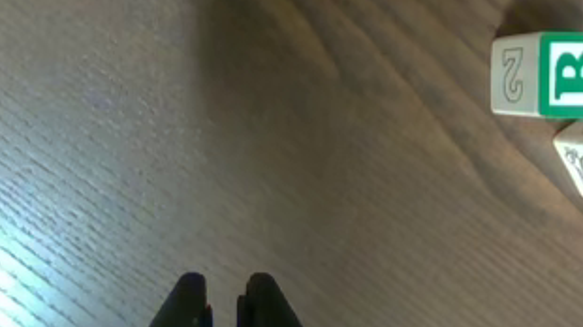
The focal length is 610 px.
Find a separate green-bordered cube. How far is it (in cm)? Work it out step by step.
Pixel: (576, 53)
Edge pixels: (577, 32), (577, 117)
Span in pixels = 117 - 32 = 85 px
Physical span ≈ 3.0 cm
Depth = focal length · physical span / span in pixels = 610 · 3.0 / 85 = 21.5 cm
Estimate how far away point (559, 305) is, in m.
0.251
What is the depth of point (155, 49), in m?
0.227
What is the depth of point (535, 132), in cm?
24.8
